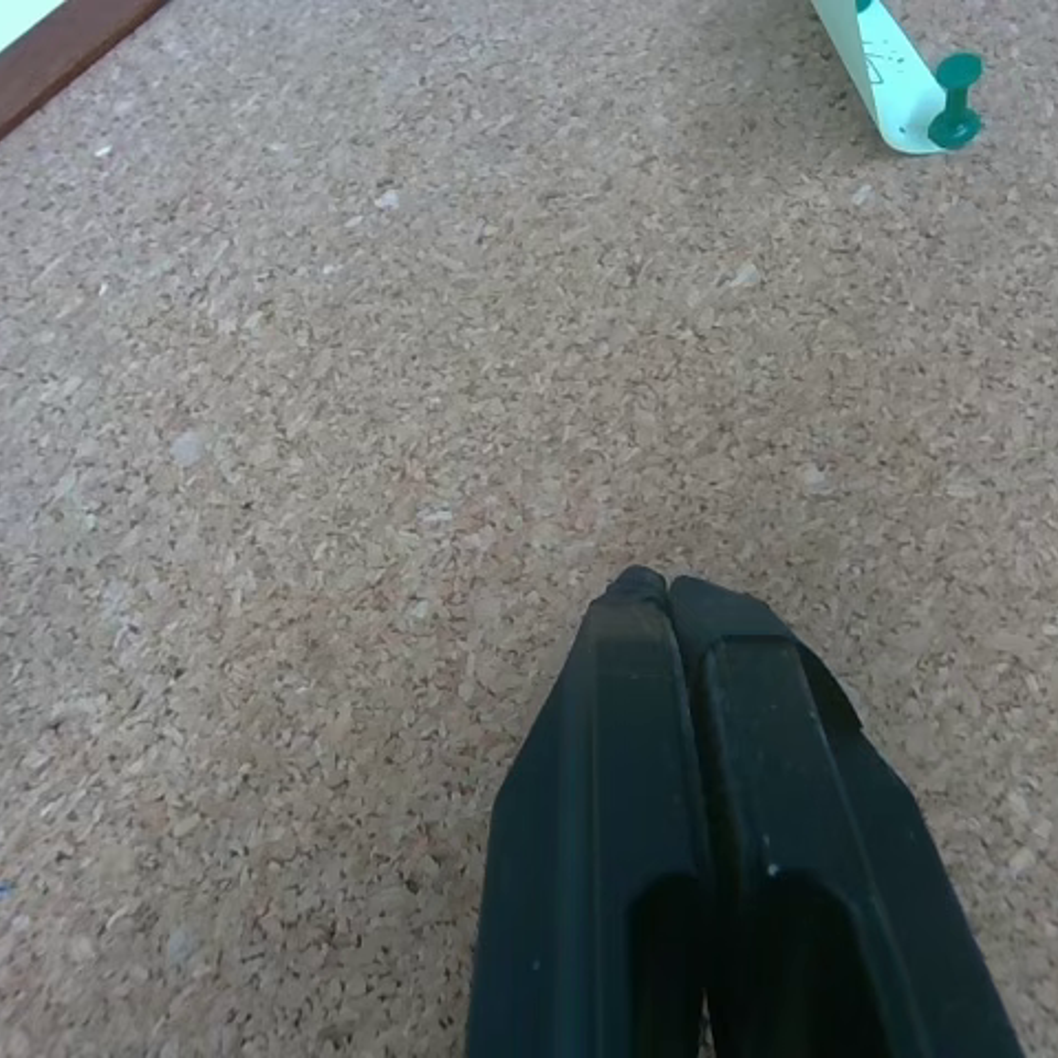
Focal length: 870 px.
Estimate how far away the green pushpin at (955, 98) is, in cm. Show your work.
True span ≈ 1.4 cm
Opposite edges: (955, 54), (955, 148)
Span in pixels = 148 - 54 = 94 px
Depth = focal length × true span / span in pixels = 870 × 1.4 / 94 = 13.0 cm
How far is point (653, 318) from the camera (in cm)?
12.8
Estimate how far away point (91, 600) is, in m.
0.113
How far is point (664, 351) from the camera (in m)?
0.125
